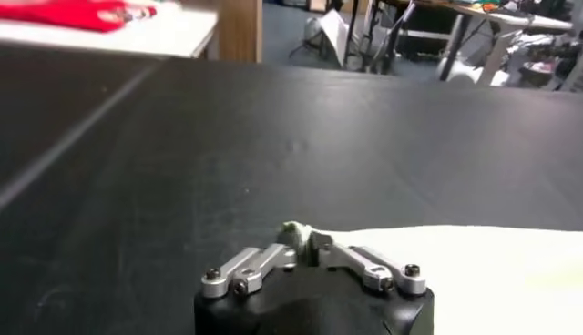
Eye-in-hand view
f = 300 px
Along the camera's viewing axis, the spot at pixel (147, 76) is 453 millimeters out.
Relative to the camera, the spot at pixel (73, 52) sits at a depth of 502 millimeters.
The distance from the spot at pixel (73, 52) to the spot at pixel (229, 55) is 613 millimeters.
